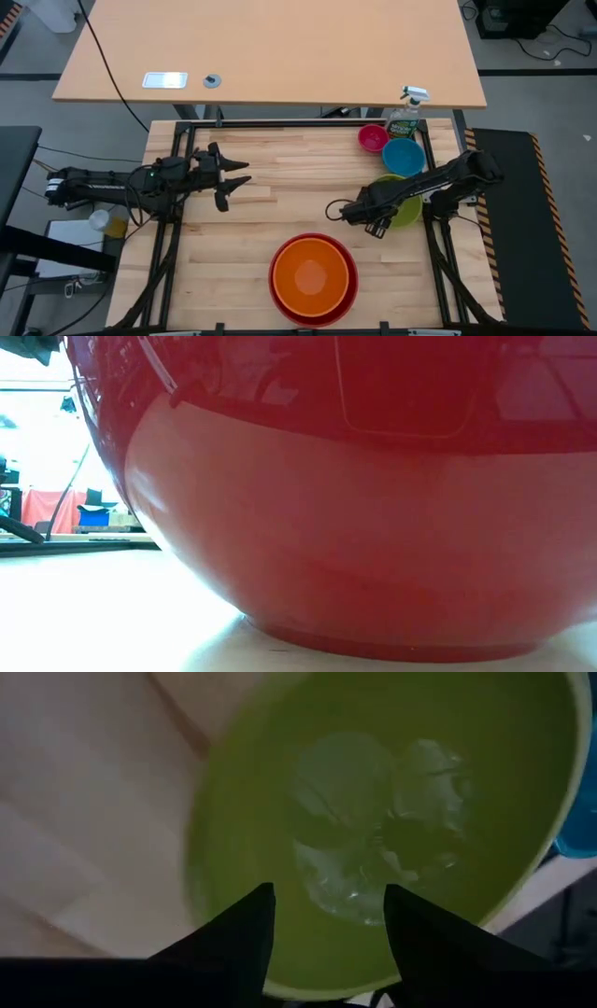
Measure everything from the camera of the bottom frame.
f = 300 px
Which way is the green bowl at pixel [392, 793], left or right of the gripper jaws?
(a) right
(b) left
a
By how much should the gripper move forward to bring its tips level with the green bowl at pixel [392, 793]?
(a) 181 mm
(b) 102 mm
b
